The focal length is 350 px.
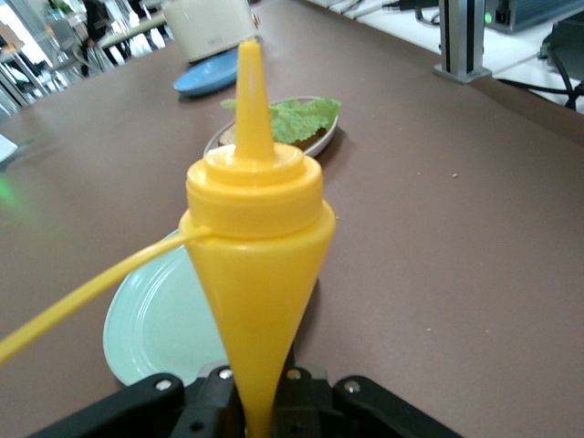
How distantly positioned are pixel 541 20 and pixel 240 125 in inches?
26.94

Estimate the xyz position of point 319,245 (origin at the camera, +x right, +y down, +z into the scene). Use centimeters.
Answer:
(0.7, 0.7, 10.0)

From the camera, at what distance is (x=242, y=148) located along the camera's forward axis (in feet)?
0.312

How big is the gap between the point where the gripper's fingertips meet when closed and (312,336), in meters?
0.113

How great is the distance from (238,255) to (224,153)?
3.0cm

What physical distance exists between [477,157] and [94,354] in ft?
1.381

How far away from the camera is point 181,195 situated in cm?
49.1

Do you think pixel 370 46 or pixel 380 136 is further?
pixel 370 46

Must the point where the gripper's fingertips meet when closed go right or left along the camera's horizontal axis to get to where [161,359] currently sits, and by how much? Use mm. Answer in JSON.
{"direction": "left", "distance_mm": 97}

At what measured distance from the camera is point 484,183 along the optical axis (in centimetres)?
33.1

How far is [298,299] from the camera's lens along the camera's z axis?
10.3cm

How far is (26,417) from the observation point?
0.296m

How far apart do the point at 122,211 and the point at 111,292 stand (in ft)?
0.540

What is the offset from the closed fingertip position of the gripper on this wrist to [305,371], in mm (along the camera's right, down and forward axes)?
(15, -9, -45)

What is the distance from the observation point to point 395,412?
0.318ft

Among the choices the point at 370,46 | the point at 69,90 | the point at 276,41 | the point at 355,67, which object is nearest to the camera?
the point at 355,67

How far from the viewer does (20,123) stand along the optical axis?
3.991ft

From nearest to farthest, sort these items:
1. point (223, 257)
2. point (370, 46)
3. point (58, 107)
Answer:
1. point (223, 257)
2. point (370, 46)
3. point (58, 107)

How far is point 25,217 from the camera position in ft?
1.985

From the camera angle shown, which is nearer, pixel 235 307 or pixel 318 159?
pixel 235 307

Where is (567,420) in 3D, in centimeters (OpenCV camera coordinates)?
(14.6, 10.7, 18.7)

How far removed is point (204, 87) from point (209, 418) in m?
0.784

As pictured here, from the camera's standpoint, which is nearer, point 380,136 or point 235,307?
point 235,307

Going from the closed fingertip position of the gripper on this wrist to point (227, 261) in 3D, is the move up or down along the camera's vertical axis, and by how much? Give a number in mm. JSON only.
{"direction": "up", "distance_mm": 49}

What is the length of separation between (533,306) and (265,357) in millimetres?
215

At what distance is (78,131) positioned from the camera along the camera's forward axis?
2.964ft

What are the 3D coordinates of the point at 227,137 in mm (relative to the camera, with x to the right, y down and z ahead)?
(-98, -122, 518)
